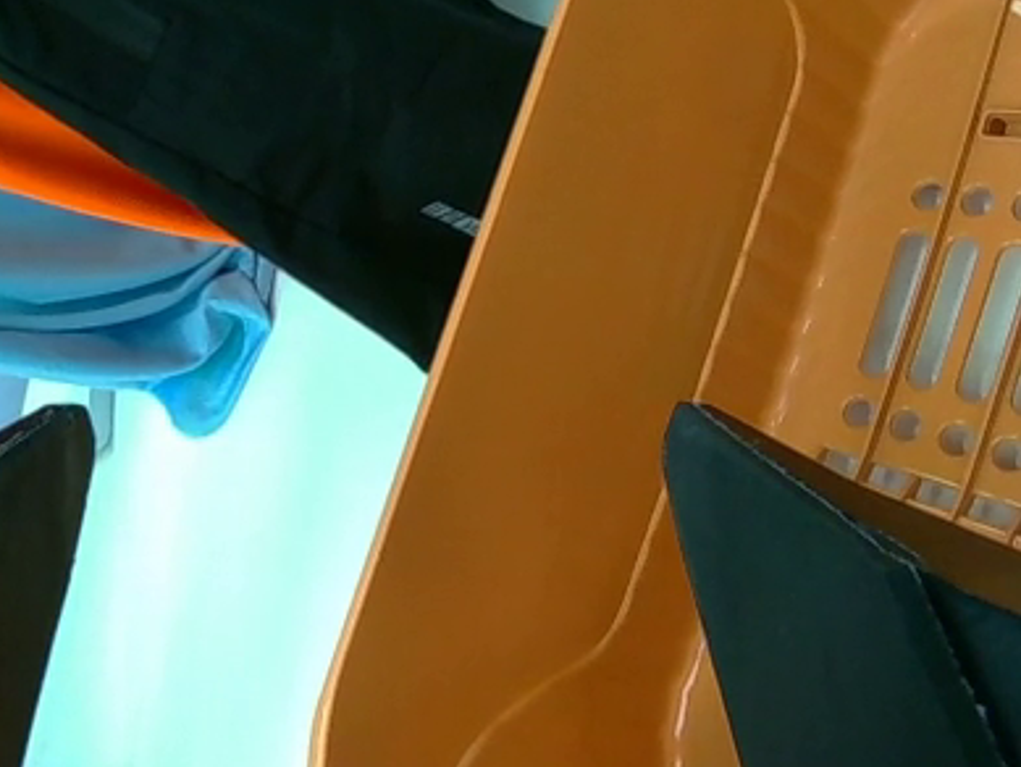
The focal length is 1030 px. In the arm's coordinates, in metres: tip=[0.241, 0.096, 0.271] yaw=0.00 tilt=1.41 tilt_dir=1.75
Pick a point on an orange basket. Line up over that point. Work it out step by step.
Orange basket: pixel (862, 166)
Spot straight below the gripper: (1002, 610)
Offset right in the picture ≈ -0.004 m
Offset up in the picture ≈ 0.151 m
Picture right, in the arm's axes = (cos(yaw), sin(yaw)) = (cos(0.00), sin(0.00)) = (1.000, 0.000)
Picture up, in the arm's axes = (-sin(yaw), cos(yaw)) = (0.000, 1.000)
Move = offset right × picture right + offset up × picture up = -0.004 × (1.000, 0.000) + 0.151 × (0.000, 1.000) = (-0.004, 0.151) m
Goal = tip + move = (0.241, 0.096) + (-0.004, 0.151) = (0.237, 0.247) m
Length of the move = √((-0.004)² + 0.151²) = 0.151 m
Already lined up (within 0.02 m)? 0.151 ≥ 0.02, so no
